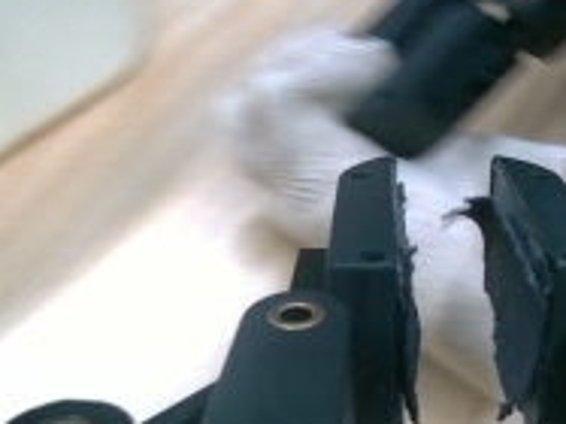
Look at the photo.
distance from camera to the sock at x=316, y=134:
0.152 meters
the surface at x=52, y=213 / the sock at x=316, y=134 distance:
0.074 meters
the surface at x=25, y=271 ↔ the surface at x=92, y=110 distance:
0.056 meters
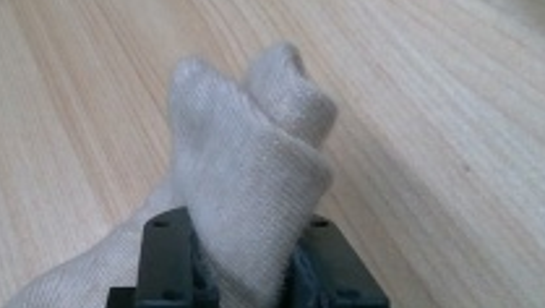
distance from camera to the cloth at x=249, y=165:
0.088 meters
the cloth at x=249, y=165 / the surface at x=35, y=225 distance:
0.091 meters
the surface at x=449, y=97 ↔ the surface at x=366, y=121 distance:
0.019 meters
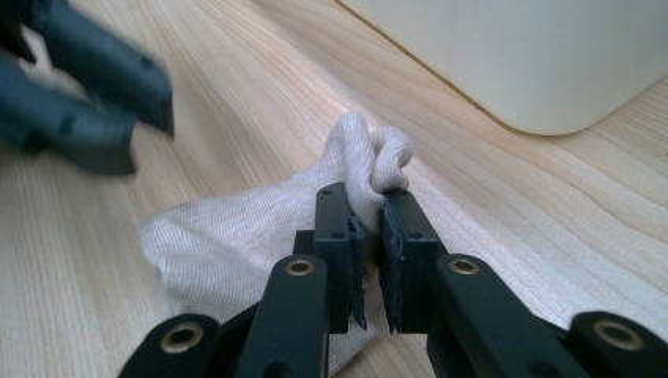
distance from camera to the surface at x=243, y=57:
0.202 meters
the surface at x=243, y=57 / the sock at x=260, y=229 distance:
0.140 meters
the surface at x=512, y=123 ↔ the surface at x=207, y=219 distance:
0.123 meters
